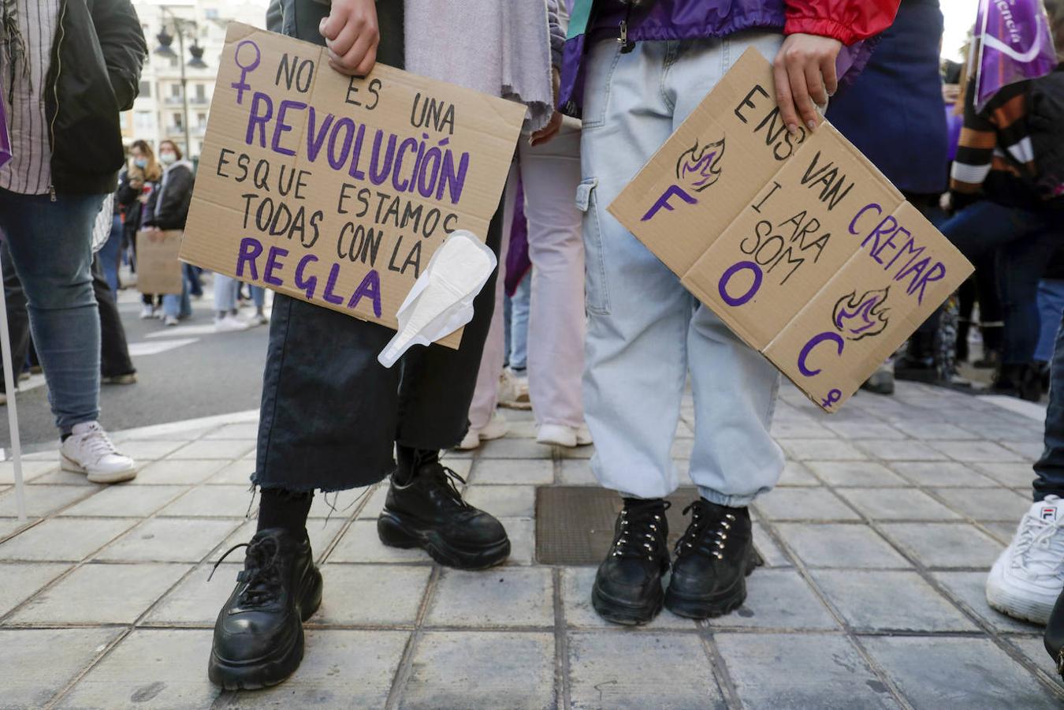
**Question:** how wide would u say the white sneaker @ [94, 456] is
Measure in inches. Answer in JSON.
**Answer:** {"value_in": 4.6}

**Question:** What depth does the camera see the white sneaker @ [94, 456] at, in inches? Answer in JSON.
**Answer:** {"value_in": 94.4}

